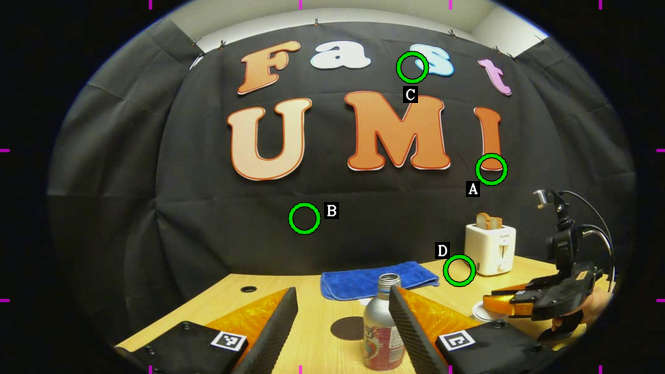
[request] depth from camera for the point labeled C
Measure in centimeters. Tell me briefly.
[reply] 63.0 cm or so.
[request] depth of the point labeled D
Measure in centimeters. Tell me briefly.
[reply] About 51.4 cm.
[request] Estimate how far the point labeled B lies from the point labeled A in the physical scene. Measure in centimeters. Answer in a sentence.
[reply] It comes to 77.9 cm.
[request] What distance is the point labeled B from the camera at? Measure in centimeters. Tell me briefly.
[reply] 60.1 cm, roughly.
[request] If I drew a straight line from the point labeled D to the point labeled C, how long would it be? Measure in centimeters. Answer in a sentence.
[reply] They're about 90.1 cm apart.
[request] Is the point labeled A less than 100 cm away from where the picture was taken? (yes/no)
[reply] Yes.
